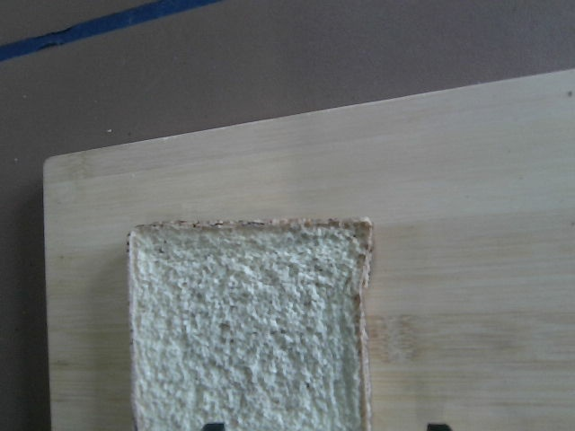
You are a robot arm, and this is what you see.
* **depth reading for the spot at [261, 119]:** 20.9 cm.
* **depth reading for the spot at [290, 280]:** 17.2 cm.
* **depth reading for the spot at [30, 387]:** 23.1 cm.
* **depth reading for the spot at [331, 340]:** 16.5 cm.
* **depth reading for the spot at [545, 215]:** 16.2 cm.
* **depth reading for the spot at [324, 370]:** 16.5 cm.
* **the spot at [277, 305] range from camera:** 17.2 cm.
